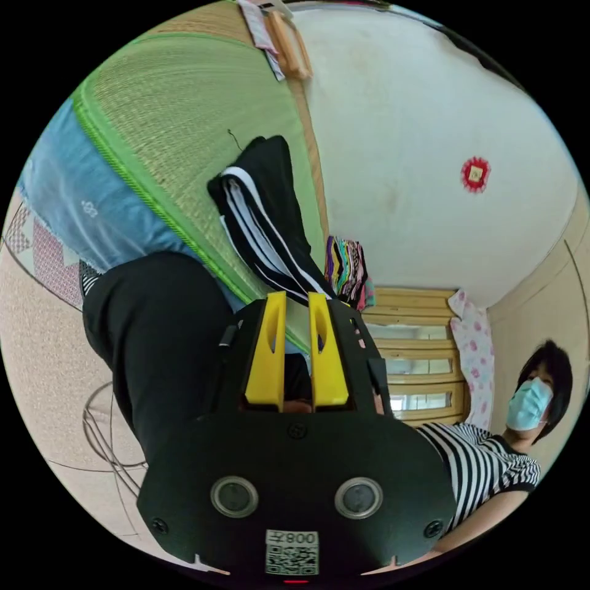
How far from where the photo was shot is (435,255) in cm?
115.1

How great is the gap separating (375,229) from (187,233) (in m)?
1.267

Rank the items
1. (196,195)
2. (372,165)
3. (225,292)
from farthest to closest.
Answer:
(372,165), (225,292), (196,195)

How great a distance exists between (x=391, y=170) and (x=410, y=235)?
52.1 centimetres

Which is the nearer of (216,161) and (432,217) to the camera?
(216,161)

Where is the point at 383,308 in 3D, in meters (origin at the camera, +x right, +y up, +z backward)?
(0.836, -0.077, -1.549)

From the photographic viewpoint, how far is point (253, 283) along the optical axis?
12.00 inches

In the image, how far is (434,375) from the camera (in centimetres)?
120.5

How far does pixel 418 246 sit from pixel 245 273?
1.410m

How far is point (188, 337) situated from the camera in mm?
141

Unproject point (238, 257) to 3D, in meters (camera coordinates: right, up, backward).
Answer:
(-0.090, 0.066, -0.258)

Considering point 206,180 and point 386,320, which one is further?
point 386,320

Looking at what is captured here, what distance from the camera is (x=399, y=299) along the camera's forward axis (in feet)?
4.988

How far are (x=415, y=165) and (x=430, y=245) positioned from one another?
0.664 m

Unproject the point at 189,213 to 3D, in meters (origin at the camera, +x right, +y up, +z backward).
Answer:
(-0.120, 0.097, -0.158)

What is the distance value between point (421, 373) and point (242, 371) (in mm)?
1821

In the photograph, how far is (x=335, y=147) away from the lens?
0.722 m

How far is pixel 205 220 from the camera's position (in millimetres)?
184

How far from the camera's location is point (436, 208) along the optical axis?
0.843m

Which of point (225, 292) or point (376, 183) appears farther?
point (376, 183)

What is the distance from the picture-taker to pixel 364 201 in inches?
38.10

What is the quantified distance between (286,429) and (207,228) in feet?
0.721

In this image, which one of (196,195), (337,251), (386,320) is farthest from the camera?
(386,320)
